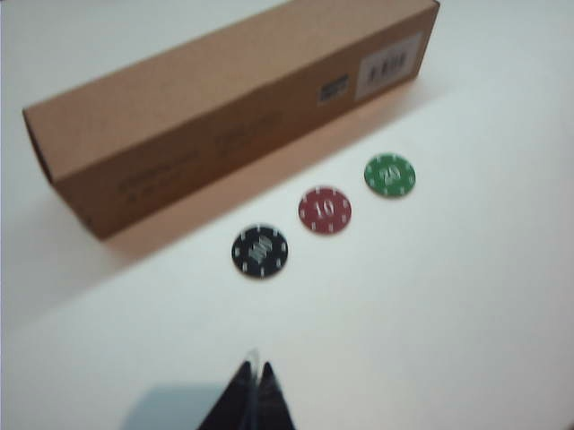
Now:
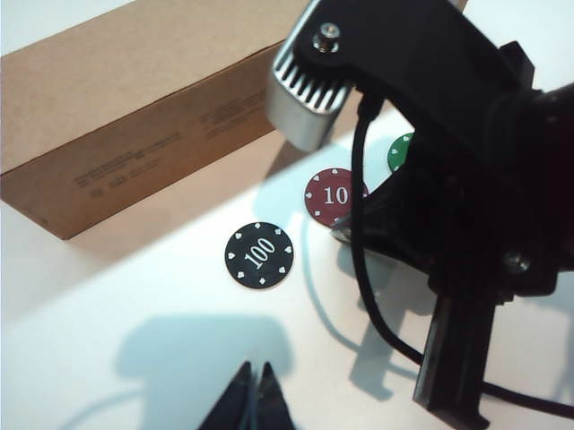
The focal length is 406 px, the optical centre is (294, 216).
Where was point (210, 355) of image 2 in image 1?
[218, 331]
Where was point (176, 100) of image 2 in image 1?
[197, 125]
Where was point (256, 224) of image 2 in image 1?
[258, 228]
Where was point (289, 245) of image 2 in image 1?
[284, 245]
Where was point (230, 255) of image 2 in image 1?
[236, 253]
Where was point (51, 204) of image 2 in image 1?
[95, 205]
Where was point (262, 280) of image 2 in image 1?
[262, 273]
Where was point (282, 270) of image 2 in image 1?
[278, 264]
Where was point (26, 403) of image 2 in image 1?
[63, 370]
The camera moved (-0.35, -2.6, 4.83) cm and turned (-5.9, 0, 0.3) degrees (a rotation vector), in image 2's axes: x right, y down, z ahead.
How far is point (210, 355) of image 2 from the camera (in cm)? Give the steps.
Same point in image 1: (218, 331)
Lens distortion: small
With the camera's turn undone = (218, 331) rotated by (5.9, 0, -0.3) degrees = (220, 287)
Parallax in y = 287 − 355 = -68 px
Pixels from centre = 287 − 216 = 71 px
Depth = (focal length × move down − pixels from centre × move ahead) / parallax = (406 × (-2.6) − 71 × 4.83) / (-68) = (-1055.6 − 342.93) / (-68) = -1398.53 / (-68) = 20.6 cm
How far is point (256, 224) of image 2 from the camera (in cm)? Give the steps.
Same point in image 1: (258, 228)
Lens distortion: small
With the camera's turn undone = (258, 228) rotated by (5.9, 0, -0.3) degrees = (258, 186)
Parallax in y = 186 − 224 = -38 px
Pixels from centre = 186 − 216 = -30 px
Depth = (focal length × move down − pixels from centre × move ahead) / parallax = (406 × (-2.6) − (-30) × 4.83) / (-38) = (-1055.6 − (-144.9)) / (-38) = -910.7 / (-38) = 24.0 cm
